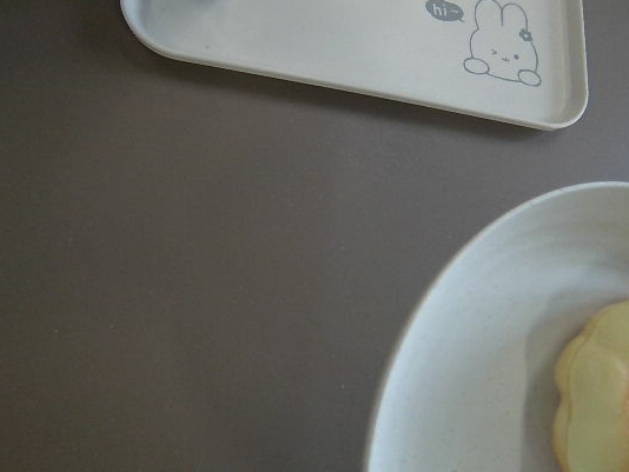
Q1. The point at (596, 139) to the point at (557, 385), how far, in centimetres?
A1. approximately 25.2 cm

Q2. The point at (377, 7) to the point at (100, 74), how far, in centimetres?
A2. approximately 17.9 cm

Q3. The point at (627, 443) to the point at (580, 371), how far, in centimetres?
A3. approximately 2.5 cm

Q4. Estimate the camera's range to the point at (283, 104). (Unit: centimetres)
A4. approximately 32.9 cm

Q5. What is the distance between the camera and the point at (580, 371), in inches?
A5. approximately 7.3 in

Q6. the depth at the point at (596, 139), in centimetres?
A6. approximately 38.3 cm

